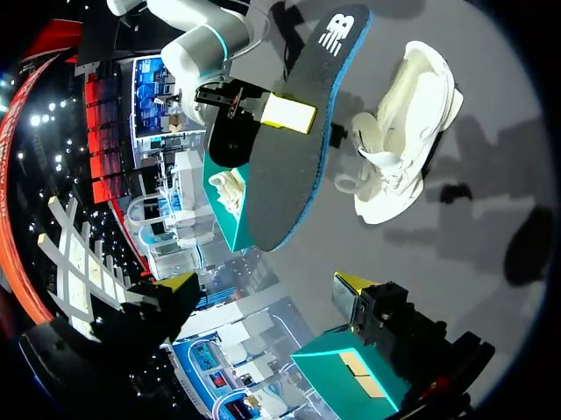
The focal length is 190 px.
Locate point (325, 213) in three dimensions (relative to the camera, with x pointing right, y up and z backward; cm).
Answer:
(12.0, -1.1, -42.3)

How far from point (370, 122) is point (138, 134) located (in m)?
6.540

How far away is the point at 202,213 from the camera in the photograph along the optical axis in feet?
15.485

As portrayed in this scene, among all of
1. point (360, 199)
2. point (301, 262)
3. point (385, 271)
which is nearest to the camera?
point (360, 199)

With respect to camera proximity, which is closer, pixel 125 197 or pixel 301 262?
pixel 301 262

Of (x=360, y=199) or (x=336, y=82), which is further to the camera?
(x=360, y=199)

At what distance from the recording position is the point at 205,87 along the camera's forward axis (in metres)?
0.148

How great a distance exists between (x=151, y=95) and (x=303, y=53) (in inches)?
257.02

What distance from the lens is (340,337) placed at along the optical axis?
326 mm

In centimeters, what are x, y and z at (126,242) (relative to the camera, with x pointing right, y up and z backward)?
(-492.6, -111.7, -468.1)

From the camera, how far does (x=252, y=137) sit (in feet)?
0.727

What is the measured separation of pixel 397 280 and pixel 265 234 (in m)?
0.297

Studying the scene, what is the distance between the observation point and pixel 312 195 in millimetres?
128

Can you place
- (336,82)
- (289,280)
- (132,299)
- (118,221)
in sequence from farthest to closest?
(118,221) > (289,280) > (336,82) > (132,299)

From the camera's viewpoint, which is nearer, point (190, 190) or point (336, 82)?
point (336, 82)

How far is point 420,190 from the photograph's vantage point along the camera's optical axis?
0.221 m

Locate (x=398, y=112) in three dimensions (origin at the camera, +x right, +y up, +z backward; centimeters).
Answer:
(18.2, 14.2, -19.8)

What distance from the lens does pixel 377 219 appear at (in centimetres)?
26.1

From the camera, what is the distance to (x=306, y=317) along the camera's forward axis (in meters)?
0.567

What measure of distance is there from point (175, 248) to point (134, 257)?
1.852 metres

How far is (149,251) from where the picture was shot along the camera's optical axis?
14.338ft

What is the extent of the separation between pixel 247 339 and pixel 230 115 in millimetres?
5097

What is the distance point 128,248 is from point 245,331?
4.605 meters
